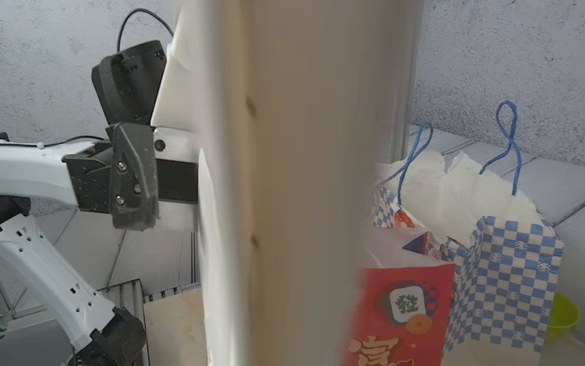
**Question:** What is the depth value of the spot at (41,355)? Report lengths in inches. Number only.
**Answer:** 21.9

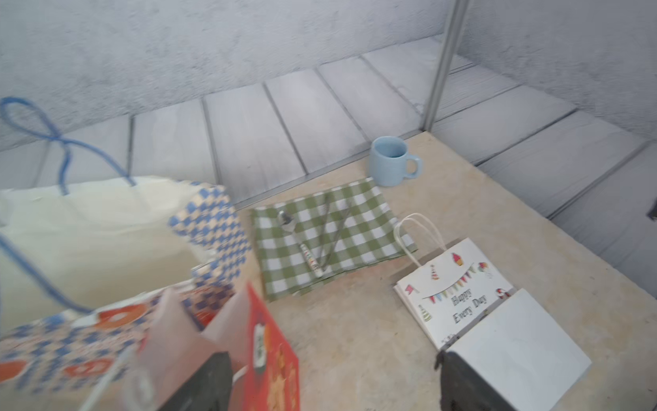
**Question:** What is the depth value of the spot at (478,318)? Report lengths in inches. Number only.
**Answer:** 18.6

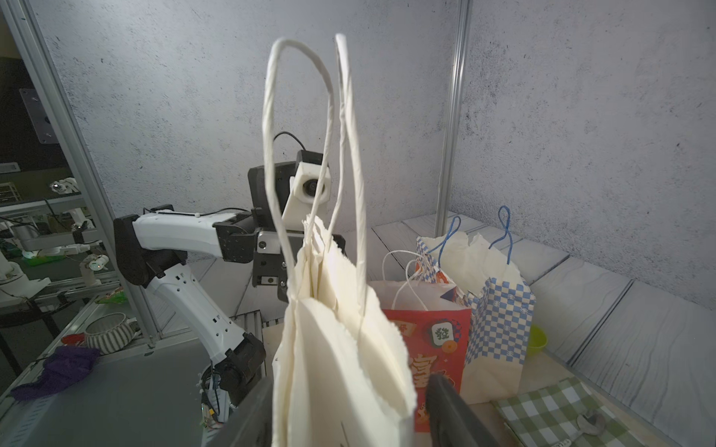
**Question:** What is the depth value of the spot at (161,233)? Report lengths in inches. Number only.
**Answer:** 16.0

